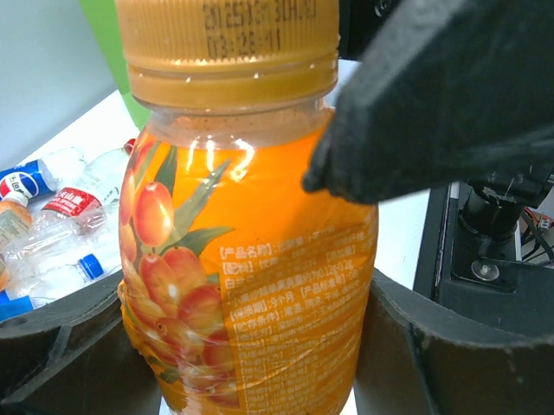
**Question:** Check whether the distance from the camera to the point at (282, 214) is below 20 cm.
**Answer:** Yes.

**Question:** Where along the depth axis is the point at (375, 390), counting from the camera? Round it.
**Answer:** Roughly 10 cm.

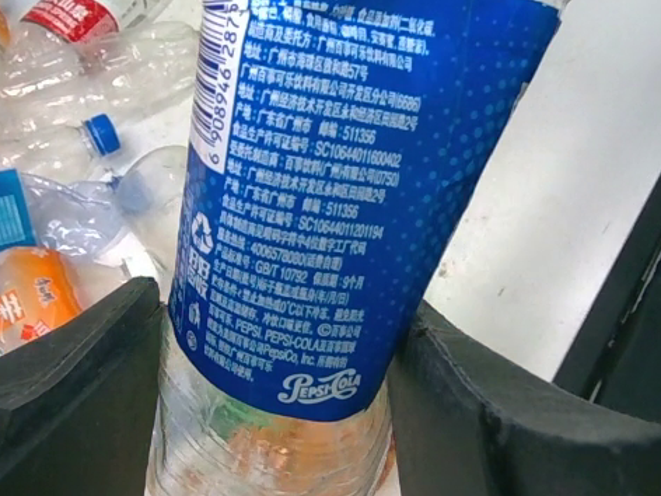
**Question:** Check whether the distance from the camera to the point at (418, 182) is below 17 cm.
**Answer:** Yes.

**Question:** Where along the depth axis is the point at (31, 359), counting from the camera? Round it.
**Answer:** Roughly 9 cm.

